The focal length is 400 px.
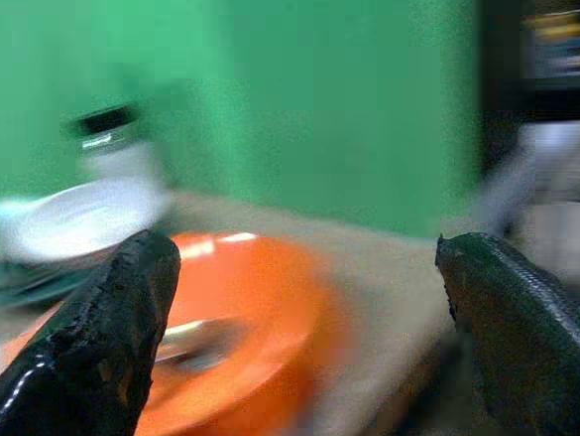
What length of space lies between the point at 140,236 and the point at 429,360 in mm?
238

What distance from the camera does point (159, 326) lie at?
8.3 centimetres

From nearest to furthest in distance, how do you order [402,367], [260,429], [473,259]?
[473,259], [260,429], [402,367]

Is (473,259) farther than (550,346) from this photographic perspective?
Yes

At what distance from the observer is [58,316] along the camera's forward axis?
0.063 meters

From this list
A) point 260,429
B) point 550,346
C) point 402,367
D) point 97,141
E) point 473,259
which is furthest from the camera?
point 97,141

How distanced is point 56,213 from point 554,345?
487 millimetres

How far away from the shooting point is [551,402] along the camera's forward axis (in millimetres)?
62

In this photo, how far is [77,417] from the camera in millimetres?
59

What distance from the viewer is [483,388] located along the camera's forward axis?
8.0cm

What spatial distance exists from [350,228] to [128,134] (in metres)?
0.386

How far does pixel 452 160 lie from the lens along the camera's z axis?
290mm

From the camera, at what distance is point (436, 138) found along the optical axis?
29.1 centimetres

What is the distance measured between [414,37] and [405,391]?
0.758 ft

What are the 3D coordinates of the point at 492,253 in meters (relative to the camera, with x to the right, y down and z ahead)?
(0.040, 0.007, 0.081)

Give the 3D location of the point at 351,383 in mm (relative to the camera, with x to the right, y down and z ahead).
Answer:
(38, 103, 249)

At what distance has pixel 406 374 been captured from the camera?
0.253 metres

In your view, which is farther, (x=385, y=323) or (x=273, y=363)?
(x=385, y=323)

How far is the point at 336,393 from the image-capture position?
0.799 feet

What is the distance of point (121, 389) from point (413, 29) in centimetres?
27.5

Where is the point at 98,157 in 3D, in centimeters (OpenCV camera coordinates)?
(-28.4, -8.9, 58.5)

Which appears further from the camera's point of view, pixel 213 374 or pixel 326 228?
pixel 326 228

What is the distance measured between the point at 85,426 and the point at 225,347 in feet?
0.693
